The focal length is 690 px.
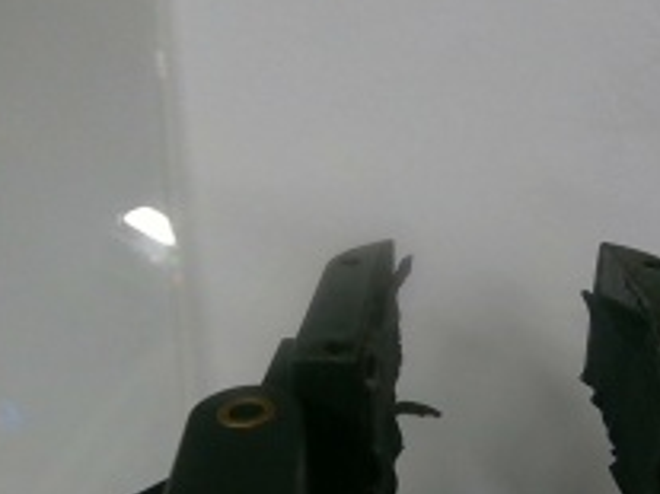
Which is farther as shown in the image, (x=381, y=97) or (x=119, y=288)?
(x=381, y=97)

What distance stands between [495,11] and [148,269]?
0.441ft

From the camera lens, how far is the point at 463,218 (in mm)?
175

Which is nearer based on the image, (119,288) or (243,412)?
(243,412)

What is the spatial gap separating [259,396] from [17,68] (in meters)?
0.183

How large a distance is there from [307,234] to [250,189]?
22mm

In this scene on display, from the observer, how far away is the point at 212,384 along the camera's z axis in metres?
0.157

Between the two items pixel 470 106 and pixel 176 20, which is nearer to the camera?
pixel 470 106

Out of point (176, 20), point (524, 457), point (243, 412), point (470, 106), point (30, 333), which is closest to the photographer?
point (243, 412)

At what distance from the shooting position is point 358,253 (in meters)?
0.104

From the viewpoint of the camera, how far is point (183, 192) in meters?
0.188

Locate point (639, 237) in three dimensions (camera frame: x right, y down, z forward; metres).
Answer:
(0.079, -0.003, 0.167)

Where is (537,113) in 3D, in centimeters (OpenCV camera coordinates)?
(6.0, -3.8, 19.3)

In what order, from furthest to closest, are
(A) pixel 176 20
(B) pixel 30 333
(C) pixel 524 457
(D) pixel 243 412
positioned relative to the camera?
1. (A) pixel 176 20
2. (B) pixel 30 333
3. (C) pixel 524 457
4. (D) pixel 243 412

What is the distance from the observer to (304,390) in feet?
0.250

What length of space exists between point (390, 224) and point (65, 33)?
0.417 feet

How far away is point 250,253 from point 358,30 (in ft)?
0.287

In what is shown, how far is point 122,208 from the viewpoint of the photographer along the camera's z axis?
0.187 m

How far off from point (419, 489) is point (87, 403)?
75mm

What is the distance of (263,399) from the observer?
0.246ft

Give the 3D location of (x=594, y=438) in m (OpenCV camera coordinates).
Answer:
(0.057, 0.041, 0.140)

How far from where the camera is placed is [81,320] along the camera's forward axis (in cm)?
17.0

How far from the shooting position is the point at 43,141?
0.204 m
